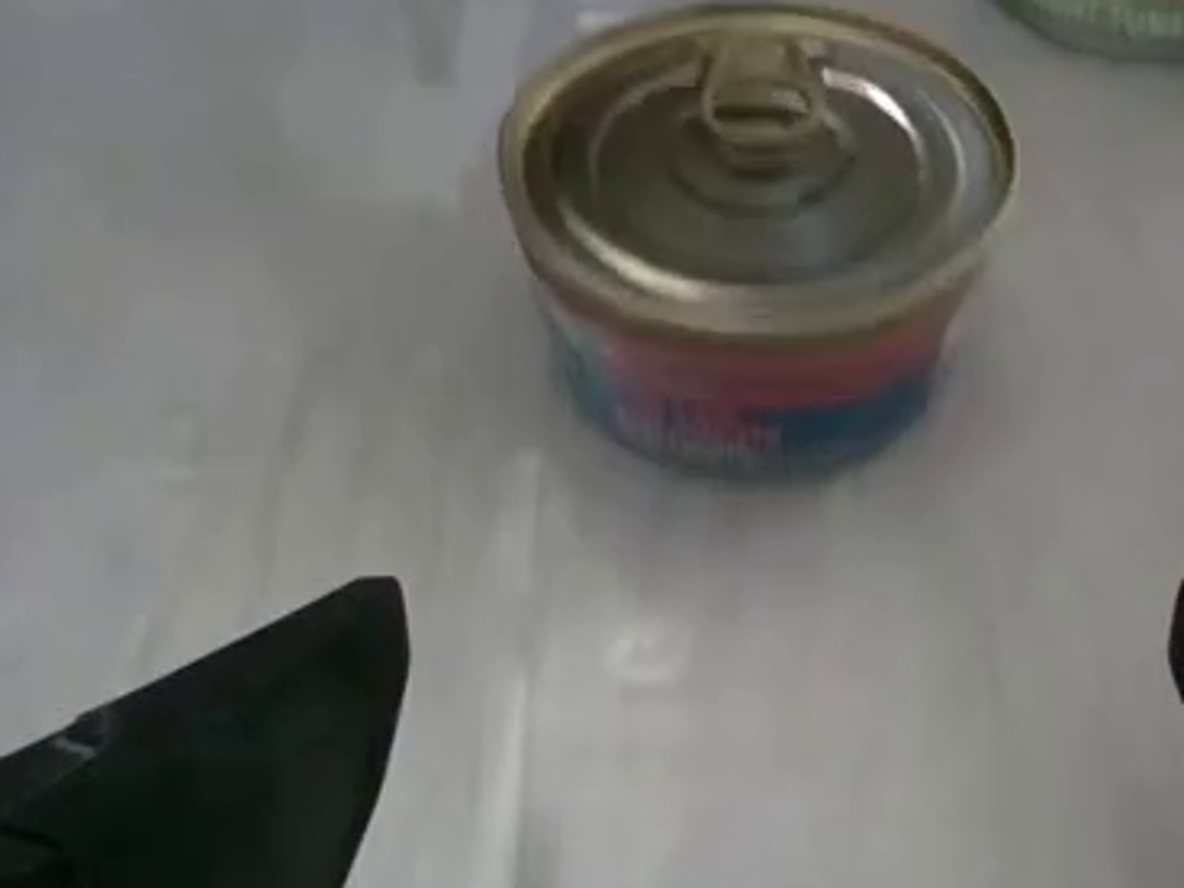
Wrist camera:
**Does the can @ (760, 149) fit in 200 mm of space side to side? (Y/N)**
Y

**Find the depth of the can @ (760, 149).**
around 178 mm

